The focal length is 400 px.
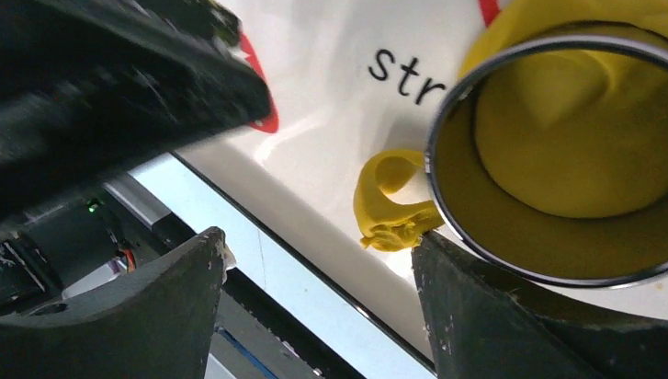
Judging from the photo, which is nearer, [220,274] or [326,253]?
[220,274]

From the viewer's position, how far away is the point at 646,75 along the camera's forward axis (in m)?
0.097

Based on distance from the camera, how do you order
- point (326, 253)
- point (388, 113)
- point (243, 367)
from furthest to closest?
point (243, 367) > point (326, 253) > point (388, 113)

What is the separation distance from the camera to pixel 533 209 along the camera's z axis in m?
0.123

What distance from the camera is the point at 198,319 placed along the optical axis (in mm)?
115

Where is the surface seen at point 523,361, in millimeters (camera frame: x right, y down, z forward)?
(33, 30, 71)

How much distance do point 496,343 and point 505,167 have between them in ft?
0.198

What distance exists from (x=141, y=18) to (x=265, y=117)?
0.121 feet

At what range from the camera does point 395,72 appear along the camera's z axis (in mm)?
137

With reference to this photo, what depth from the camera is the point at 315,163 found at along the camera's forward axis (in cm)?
17.9

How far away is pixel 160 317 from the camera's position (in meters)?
0.088

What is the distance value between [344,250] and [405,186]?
54mm

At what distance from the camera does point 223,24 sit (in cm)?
13.5

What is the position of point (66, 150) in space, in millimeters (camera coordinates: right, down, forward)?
(-62, -9, 89)

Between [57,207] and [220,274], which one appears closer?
[57,207]

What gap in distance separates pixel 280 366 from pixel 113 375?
262 millimetres

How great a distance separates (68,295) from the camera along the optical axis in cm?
30.8

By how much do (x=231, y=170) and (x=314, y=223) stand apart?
5.4 centimetres

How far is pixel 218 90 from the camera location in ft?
0.314

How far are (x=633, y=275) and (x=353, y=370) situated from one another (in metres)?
0.203

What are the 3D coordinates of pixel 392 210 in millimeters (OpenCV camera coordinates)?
(21, 7, 143)

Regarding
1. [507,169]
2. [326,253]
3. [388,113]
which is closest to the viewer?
[507,169]

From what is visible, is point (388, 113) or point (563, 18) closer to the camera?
point (563, 18)
